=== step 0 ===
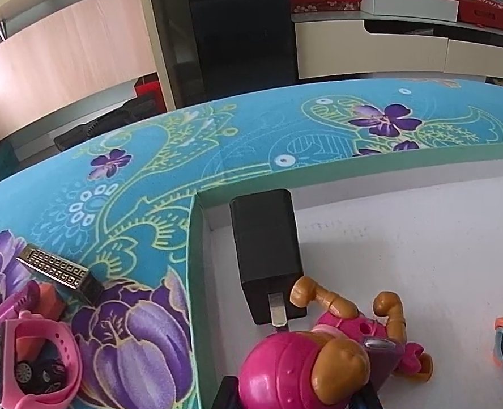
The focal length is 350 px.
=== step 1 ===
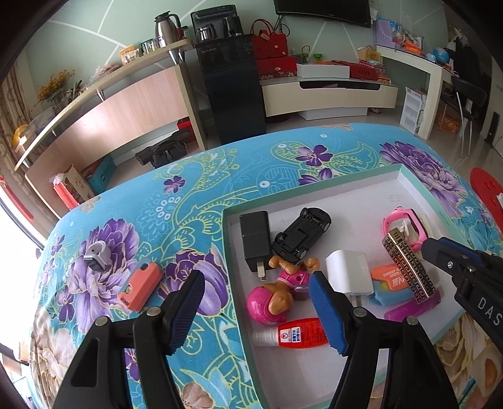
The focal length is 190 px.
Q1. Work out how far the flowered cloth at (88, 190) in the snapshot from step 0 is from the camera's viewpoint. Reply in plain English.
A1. About 27.8 centimetres.

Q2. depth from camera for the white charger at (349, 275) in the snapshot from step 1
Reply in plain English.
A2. The camera is 15.5 centimetres from the white charger at (349, 275) in the snapshot from step 1.

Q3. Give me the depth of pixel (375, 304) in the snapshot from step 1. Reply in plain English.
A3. I'd say 15.6 centimetres.

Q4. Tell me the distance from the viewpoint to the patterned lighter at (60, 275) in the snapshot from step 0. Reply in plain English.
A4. It's 19.1 centimetres away.

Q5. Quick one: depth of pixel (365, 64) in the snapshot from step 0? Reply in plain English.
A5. Around 124.5 centimetres.

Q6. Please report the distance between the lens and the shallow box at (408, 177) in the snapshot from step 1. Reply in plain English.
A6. Around 22.9 centimetres.

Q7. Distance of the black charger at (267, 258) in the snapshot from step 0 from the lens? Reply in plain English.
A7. The depth is 14.5 centimetres.

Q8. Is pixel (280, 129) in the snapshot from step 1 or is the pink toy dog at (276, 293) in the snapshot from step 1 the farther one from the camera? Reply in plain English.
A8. Looks like pixel (280, 129) in the snapshot from step 1.

